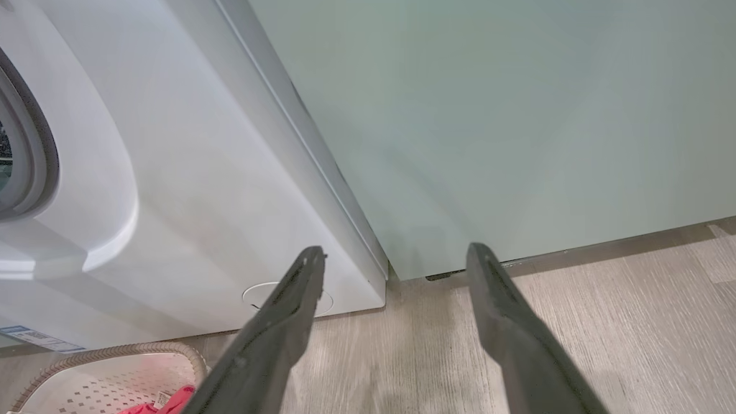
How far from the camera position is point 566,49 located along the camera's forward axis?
0.204 meters

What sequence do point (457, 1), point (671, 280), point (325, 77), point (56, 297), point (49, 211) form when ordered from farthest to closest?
point (56, 297) → point (671, 280) → point (49, 211) → point (325, 77) → point (457, 1)

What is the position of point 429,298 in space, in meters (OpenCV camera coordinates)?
(0.087, 0.130, 0.492)

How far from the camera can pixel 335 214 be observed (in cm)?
34.4

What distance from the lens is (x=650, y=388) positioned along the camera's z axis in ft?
1.130

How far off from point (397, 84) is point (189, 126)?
0.143 meters

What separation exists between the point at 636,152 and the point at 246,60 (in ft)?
0.991

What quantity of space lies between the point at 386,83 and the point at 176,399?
47.8 cm

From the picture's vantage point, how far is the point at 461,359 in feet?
1.405

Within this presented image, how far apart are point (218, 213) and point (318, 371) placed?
281 millimetres

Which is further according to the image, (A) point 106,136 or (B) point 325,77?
(A) point 106,136

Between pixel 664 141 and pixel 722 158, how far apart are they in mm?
71

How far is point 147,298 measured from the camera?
45.0 cm

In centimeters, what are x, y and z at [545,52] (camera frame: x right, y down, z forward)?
(10.9, -9.5, 20.5)

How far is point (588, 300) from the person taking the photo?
1.381ft

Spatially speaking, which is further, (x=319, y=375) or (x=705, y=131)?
(x=319, y=375)

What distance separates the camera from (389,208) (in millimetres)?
320

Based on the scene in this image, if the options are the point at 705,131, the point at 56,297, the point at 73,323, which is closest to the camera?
the point at 705,131

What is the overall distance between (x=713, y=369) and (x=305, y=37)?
19.55 inches

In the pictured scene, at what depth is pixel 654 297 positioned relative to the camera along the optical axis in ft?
1.300

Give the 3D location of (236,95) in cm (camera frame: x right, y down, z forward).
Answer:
(-8.4, -7.1, 22.8)

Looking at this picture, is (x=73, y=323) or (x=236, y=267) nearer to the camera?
(x=236, y=267)

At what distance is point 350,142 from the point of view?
10.26 inches
